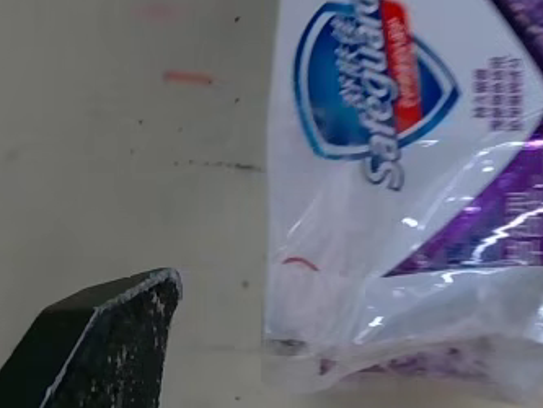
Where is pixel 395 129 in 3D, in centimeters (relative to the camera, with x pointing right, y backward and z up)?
(2.2, -11.5, 1.3)

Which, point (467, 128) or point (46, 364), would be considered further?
point (467, 128)

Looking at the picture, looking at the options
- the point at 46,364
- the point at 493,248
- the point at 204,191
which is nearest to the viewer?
the point at 46,364

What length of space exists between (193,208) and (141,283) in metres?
0.051

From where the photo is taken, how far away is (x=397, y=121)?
0.115m

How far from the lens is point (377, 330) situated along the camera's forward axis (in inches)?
4.10

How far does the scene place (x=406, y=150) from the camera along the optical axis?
11.4 centimetres

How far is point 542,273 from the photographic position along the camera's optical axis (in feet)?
0.339

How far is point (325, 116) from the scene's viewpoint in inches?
4.63

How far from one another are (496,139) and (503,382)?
0.046 meters

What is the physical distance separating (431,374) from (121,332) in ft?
0.196

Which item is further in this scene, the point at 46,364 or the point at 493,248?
the point at 493,248

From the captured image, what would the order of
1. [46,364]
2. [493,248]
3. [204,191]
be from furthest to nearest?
[204,191], [493,248], [46,364]

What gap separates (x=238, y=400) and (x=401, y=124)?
0.062 meters

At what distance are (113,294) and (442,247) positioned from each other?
5.5 centimetres

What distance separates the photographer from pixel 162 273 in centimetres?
10.0

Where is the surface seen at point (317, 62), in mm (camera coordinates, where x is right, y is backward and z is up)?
(9, -121, 26)

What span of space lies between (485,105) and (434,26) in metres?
0.019

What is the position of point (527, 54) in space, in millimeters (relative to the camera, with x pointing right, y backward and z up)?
(48, -117, 28)

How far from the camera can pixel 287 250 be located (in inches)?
4.38

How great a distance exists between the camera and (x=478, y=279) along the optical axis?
104 millimetres

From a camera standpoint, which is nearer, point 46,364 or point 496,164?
point 46,364

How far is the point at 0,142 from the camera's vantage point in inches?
5.91
